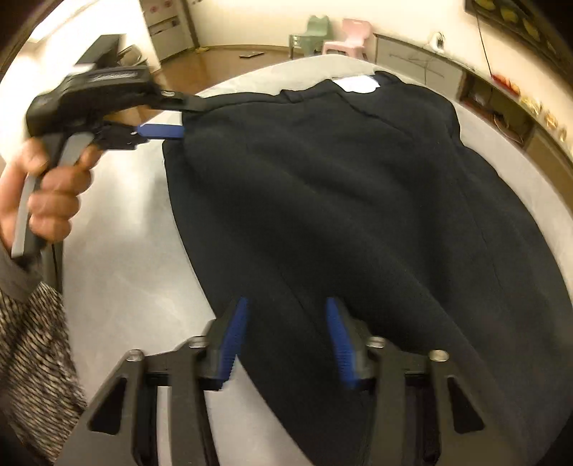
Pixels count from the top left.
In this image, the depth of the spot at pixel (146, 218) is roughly 185 millimetres.
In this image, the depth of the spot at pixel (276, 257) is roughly 143 millimetres.
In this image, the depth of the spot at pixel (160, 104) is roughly 152 millimetres.
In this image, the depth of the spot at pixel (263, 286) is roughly 139 millimetres.
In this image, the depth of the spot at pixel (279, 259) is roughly 142 millimetres.
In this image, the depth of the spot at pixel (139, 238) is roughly 174 millimetres.
